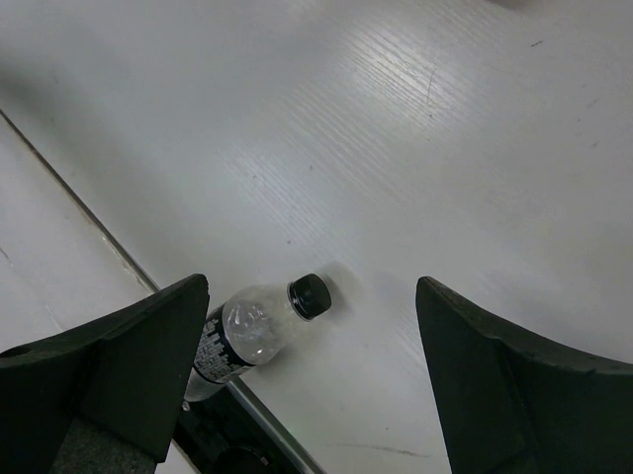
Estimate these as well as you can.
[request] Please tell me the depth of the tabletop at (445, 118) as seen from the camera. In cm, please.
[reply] 24.8 cm
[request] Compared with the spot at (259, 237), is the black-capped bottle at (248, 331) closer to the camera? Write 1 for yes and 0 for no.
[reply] 1
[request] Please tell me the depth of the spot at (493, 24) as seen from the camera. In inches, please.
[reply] 9.0 in
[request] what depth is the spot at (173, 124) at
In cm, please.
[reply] 33.9 cm
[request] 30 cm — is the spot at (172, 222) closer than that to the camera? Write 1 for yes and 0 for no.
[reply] 0
